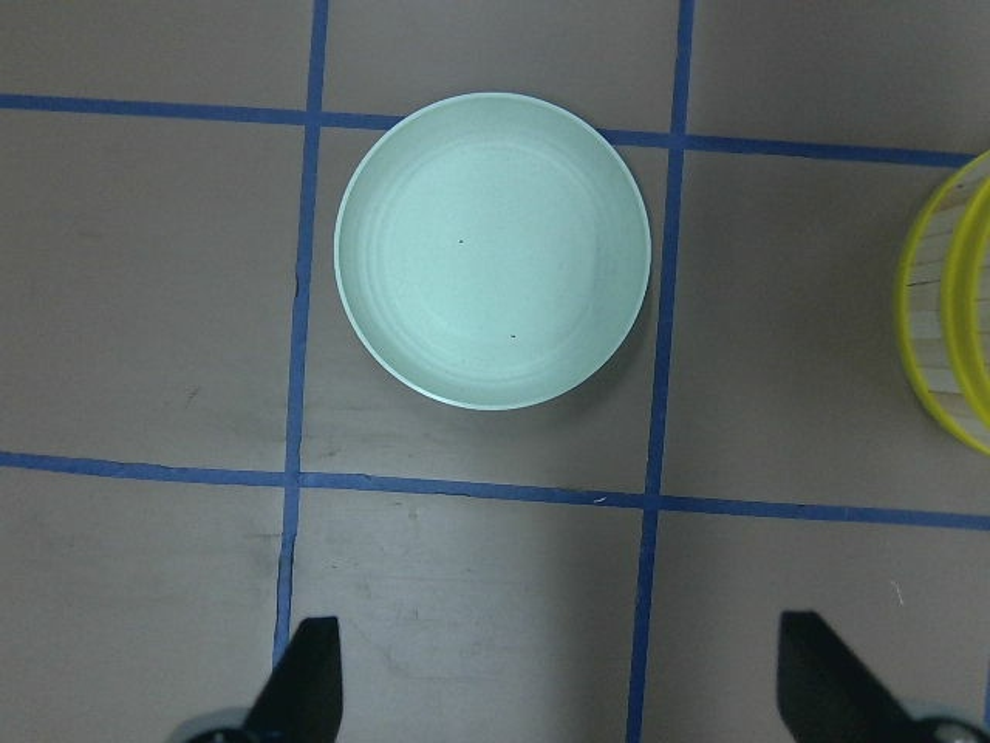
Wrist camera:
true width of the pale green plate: 7.8 inches
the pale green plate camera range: 18.6 inches
